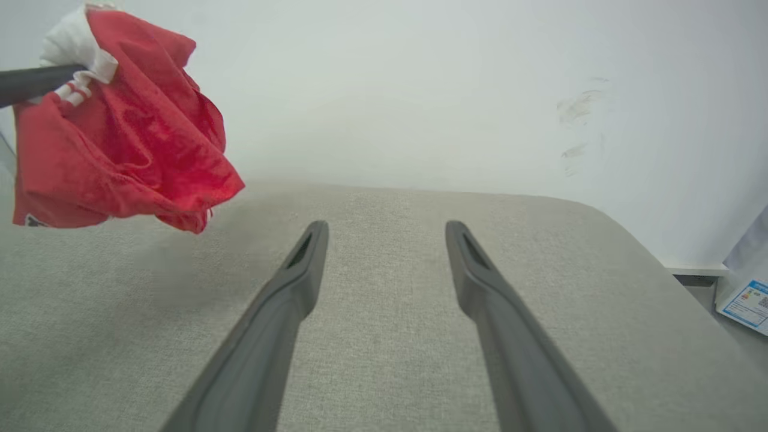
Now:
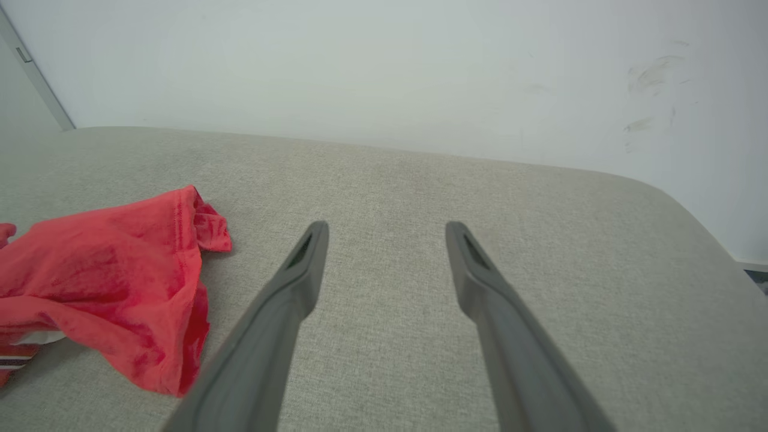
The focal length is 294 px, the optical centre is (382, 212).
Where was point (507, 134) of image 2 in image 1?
[459, 166]
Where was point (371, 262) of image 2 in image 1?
[325, 297]
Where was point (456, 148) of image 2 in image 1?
[414, 181]
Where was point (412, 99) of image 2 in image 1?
[369, 138]
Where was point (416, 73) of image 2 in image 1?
[370, 115]
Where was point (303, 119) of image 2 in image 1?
[265, 161]
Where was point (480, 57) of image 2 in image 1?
[427, 99]
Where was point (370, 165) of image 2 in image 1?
[328, 203]
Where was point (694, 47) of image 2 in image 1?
[611, 82]
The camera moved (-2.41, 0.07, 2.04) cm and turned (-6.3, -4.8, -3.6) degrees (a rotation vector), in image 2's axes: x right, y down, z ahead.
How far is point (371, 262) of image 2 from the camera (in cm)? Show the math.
Match in image 1: (325, 297)
Lens distortion: small
Corrected for the turn = (325, 297) rotated by (6.3, 4.8, 3.6) degrees = (347, 259)
Disparity in x = 347 - 371 = -24 px
Pixels from centre = 347 - 382 = -35 px
Depth = (focal length · move right - pixels from centre · move ahead) / disparity = (294 · (-2.41) - (-35) · 2.04) / (-24) = (-708.54 - (-71.4)) / (-24) = -637.14 / (-24) = 26.5 cm
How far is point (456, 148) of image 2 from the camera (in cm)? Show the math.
Match in image 1: (414, 181)
Lens distortion: small
Corrected for the turn = (414, 181) rotated by (6.3, 4.8, 3.6) degrees = (443, 150)
Disparity in x = 443 - 456 = -13 px
Pixels from centre = 443 - 382 = 61 px
Depth = (focal length · move right - pixels from centre · move ahead) / disparity = (294 · (-2.41) - 61 · 2.04) / (-13) = (-708.54 - 124.44) / (-13) = -832.98 / (-13) = 64.1 cm
